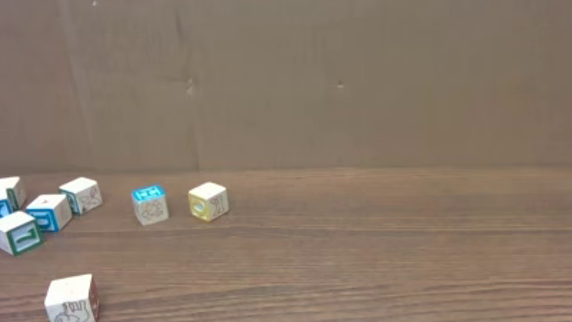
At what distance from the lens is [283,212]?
0.529 metres

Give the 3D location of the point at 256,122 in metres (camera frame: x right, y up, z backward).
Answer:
(-0.037, 0.050, -0.621)

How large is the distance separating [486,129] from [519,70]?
0.273 ft

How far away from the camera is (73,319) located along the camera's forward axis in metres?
0.368

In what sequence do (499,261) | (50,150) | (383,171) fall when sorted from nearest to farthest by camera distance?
1. (499,261)
2. (383,171)
3. (50,150)

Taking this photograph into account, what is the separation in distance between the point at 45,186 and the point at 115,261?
0.239 m

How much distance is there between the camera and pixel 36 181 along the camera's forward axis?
65.4 centimetres

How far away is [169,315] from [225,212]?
6.69 inches

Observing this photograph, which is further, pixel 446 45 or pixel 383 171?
pixel 383 171

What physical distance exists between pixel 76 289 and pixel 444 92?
460 mm

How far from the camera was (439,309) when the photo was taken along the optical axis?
36.3 cm

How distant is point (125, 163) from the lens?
666mm

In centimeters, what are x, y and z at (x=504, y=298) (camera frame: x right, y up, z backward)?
(18.3, -11.5, -37.0)

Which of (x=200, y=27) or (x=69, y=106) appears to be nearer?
(x=200, y=27)

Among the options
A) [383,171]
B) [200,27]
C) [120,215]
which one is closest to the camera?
[120,215]

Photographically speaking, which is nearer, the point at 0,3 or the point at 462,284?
the point at 462,284

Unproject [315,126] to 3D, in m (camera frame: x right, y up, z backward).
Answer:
(0.040, 0.045, -0.616)

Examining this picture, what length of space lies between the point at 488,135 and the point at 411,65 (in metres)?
0.143

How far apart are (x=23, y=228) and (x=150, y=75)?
0.237m

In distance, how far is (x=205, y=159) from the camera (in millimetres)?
650

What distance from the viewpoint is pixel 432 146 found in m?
0.611

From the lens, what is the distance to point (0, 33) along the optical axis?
610 millimetres

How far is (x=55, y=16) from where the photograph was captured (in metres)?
0.593
